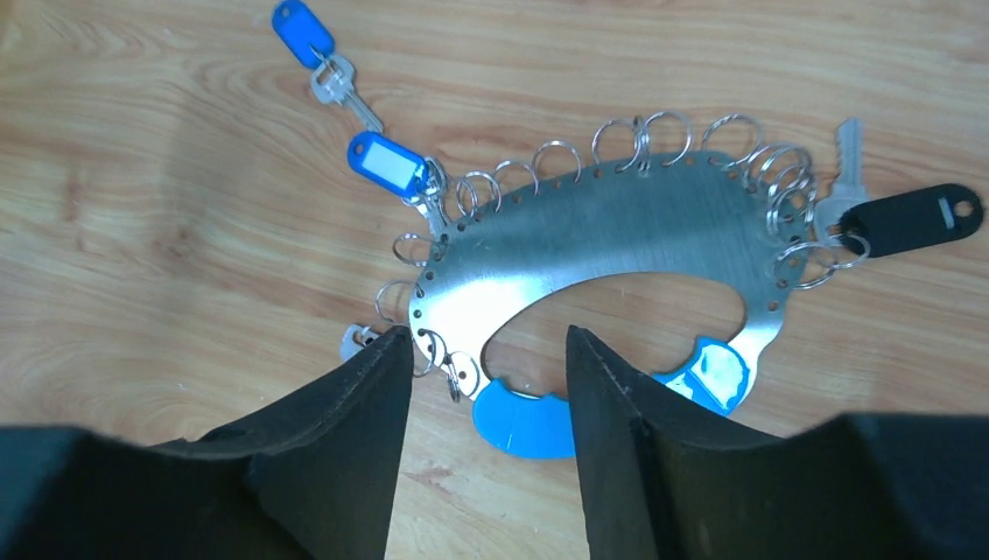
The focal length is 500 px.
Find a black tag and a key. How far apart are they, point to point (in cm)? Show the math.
Black tag: at (921, 218), depth ≈ 19.0 cm
Key: at (849, 195), depth ≈ 19.9 cm
Offset across the image ≈ 2.4 cm
Depth offset = 19.9 - 19.0 = 0.9 cm
Straight-line distance = √(offset across the image² + depth offset²) = √(2.4² + 0.9²) = 2.6 cm
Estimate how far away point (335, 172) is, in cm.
26.2
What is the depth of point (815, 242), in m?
0.200
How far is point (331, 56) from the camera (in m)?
0.266
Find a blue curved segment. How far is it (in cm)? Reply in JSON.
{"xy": [524, 425], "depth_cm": 22.2}
